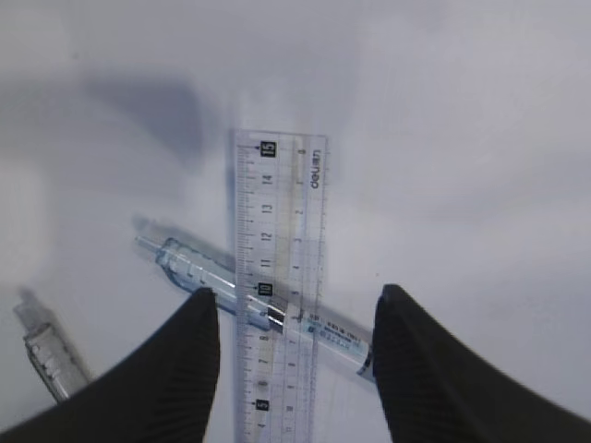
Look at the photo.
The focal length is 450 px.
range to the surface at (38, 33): 155 mm.
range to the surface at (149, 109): 158 mm.
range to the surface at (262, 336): 168 mm.
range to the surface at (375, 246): 162 mm.
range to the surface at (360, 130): 153 mm.
